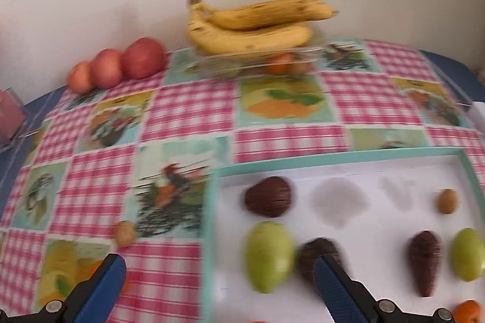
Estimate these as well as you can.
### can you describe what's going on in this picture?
a gripper is reaching over a table covered with a pink and white checked cloth that has pictures printed on it. a white tray with a pale green rim holds green and dark brown fruit-like items, and there are bananas in a clear container at the back. a few reddish round fruits sit in a row at the back left.

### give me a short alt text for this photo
a robot gripper above a table with assorted fruit and a shallow tray.

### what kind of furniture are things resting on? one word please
table

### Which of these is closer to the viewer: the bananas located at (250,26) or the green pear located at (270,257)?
The green pear, I think.

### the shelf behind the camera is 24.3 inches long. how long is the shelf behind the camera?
24.3 inches

